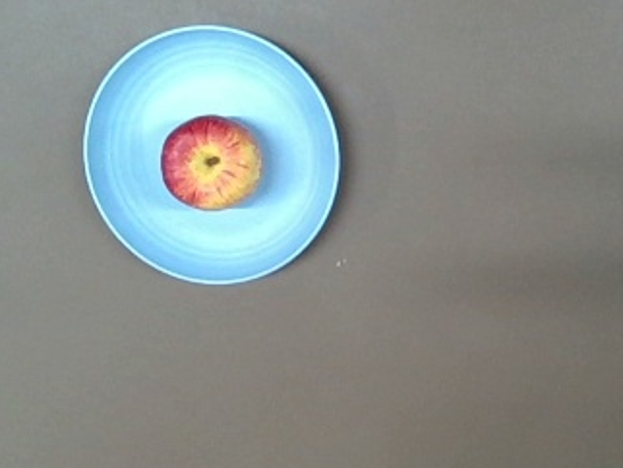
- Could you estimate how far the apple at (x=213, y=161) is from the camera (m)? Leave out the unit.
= 0.540
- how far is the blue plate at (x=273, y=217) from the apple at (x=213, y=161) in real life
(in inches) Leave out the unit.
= 3.2
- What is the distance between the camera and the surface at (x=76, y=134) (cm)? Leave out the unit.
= 62.0
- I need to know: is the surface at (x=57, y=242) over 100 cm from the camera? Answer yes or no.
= no
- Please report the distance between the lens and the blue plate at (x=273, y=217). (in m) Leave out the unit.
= 0.601
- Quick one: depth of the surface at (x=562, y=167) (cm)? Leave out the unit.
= 57.4
